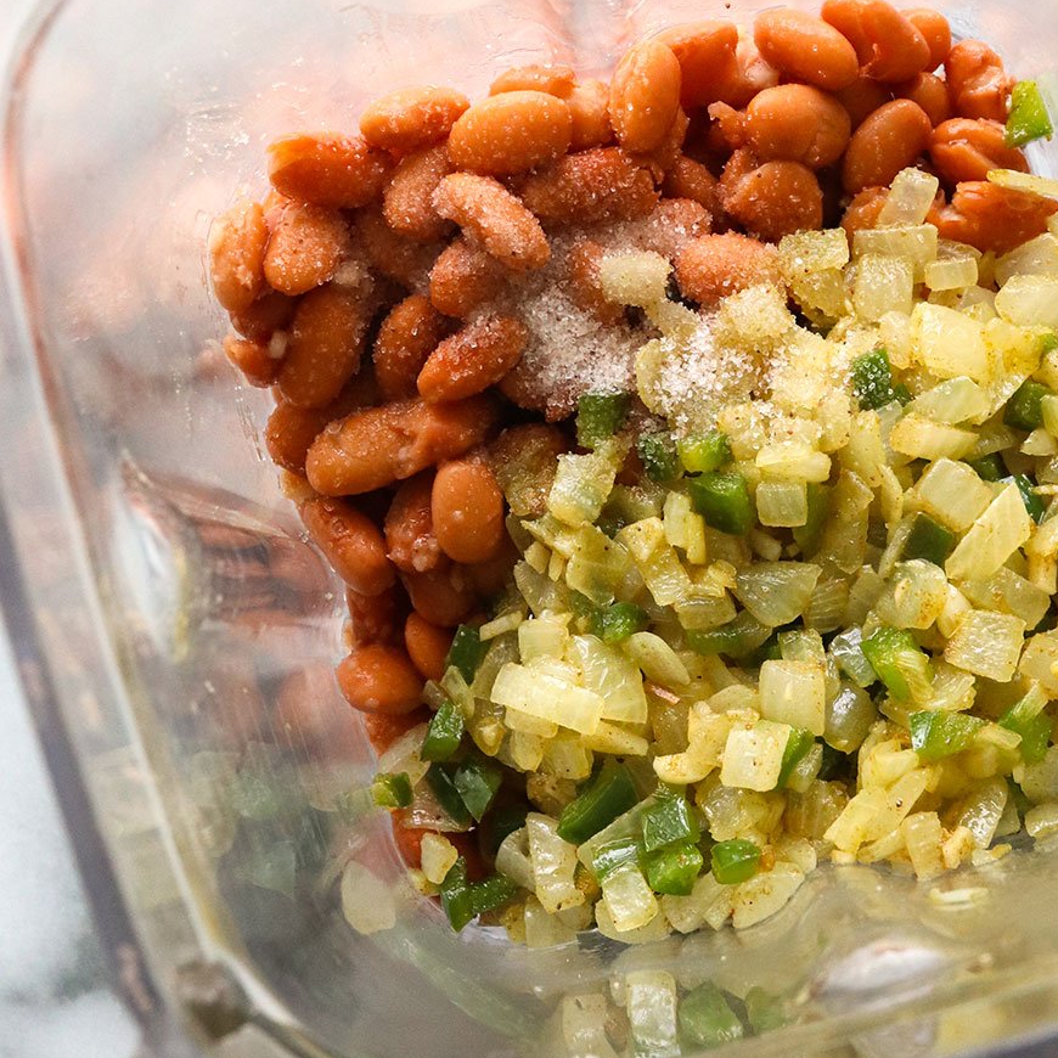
Q: In the real world, how wide is the pinto bean located at (510, 131)?
A: 0.9 cm
Q: Could you tell me how long the pinto bean located at (510, 131) is in the real world?
A: 1.4 cm
Q: Work out how far the pinto bean located at (510, 131) is from the camera's viewpoint.
A: 24.6 cm
